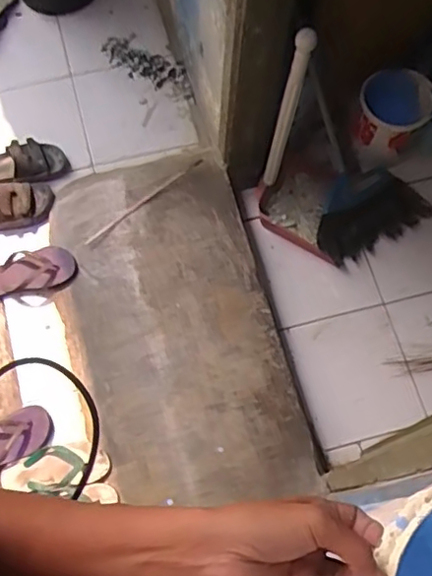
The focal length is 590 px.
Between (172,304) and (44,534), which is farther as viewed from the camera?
(172,304)

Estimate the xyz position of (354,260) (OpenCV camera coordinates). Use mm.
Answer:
(368, -68, 1599)

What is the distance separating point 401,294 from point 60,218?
36.16 inches

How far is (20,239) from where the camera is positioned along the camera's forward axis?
1.518 m

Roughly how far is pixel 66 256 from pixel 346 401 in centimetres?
80.2

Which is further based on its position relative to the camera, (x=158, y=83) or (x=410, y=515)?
(x=158, y=83)

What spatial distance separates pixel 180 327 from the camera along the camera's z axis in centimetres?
138.9

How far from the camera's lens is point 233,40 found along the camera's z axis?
1230 millimetres

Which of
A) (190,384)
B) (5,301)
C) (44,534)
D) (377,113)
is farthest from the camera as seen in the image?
(377,113)

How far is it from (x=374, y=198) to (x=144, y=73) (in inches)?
29.44

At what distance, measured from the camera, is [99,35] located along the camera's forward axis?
178.0cm

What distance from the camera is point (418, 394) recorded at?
147.1 centimetres

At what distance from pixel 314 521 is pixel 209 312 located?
42.32 inches

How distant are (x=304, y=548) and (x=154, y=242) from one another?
3.895 feet

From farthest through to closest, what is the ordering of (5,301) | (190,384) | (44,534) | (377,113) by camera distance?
(377,113), (5,301), (190,384), (44,534)

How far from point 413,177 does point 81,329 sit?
1009mm

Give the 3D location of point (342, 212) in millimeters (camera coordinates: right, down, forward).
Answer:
(332, -193, 1592)

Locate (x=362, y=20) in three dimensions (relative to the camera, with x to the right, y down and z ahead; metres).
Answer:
(0.363, -0.657, 1.571)

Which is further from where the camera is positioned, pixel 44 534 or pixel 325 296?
pixel 325 296

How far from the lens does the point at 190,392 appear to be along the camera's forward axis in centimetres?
134.7

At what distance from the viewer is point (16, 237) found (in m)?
1.527

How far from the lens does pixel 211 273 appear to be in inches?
57.25

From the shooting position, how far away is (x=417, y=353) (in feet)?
4.994
